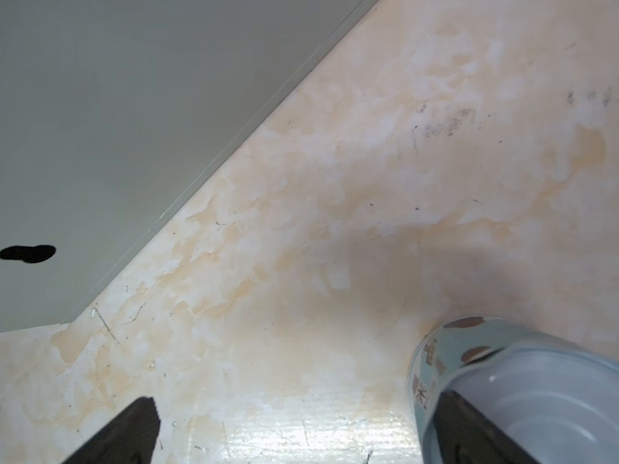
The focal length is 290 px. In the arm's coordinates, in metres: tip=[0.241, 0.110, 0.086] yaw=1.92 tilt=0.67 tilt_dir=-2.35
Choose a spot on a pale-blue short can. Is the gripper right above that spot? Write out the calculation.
Pale-blue short can: pixel (542, 400)
Spot straight below the gripper: (335, 353)
Offset right in the picture ≈ 0.074 m
Offset up in the picture ≈ 0.005 m (as if seen from straight overhead; perspective puts the point's pixel below the landing spot)
Picture right, in the arm's axes = (cos(yaw), sin(yaw)) = (cos(1.92), sin(1.92)) = (-0.342, 0.940)
Picture up, in the arm's axes = (-sin(yaw), cos(yaw)) = (-0.940, -0.342)
Move = offset right × picture right + offset up × picture up = 0.074 × (-0.342, 0.940) + 0.005 × (-0.940, -0.342) = (-0.030, 0.068) m
Goal = tip + move = (0.241, 0.110) + (-0.030, 0.068) = (0.211, 0.178) m
Length of the move = √((-0.030)² + 0.068²) = 0.074 m
Lined up (within 0.02 m)? 0.074 ≥ 0.02, so no
